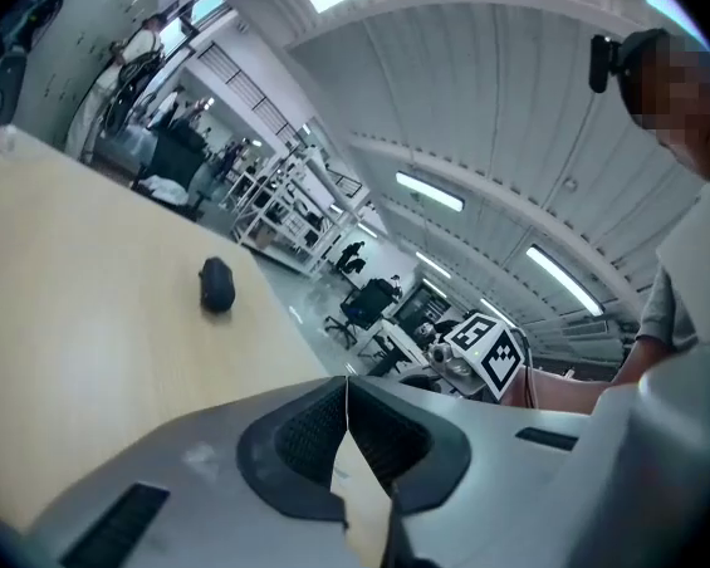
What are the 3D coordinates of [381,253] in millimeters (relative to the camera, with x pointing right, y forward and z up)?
(638, 4517, 741)

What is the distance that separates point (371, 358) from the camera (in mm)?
3030

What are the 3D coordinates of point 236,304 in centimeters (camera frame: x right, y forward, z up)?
(-28.6, 41.1, -5.1)

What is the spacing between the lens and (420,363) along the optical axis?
1503 millimetres

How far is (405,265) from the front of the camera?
441.4cm

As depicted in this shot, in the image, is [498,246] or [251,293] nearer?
[251,293]

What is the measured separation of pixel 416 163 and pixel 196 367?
115.84 inches

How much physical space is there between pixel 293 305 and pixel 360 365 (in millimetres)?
1274

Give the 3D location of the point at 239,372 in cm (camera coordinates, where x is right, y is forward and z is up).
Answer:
(-19.6, 27.5, -15.3)

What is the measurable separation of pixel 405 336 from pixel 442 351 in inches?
71.63

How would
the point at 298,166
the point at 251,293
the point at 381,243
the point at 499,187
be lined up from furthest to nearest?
the point at 381,243, the point at 298,166, the point at 499,187, the point at 251,293

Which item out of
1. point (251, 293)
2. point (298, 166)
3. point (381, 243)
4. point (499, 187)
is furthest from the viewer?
point (381, 243)

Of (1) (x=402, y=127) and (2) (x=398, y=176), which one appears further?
(2) (x=398, y=176)

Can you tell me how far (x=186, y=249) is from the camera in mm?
398

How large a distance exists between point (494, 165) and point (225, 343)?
8.398 feet

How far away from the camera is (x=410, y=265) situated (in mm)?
4396

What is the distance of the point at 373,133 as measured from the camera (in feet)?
8.360

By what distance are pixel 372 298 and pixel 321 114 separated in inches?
123.01

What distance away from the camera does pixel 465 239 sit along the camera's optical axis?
3374 mm

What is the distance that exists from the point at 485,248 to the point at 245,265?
3.728 meters

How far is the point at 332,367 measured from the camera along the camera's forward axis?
2.105 meters

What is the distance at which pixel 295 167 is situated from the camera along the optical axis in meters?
2.445

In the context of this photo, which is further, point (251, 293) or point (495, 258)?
point (495, 258)
